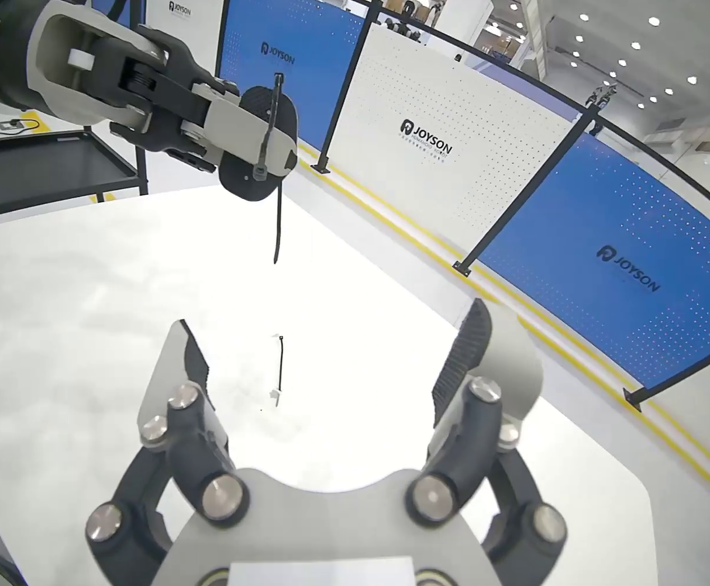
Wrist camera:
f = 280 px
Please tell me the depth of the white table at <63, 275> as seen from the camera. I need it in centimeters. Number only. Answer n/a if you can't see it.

30

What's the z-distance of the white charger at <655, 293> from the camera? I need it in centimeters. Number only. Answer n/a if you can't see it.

n/a

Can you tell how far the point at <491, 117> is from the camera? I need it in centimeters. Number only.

121

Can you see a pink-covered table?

No

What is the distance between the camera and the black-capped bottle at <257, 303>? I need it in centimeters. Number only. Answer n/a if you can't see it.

n/a

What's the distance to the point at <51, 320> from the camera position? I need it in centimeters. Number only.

26

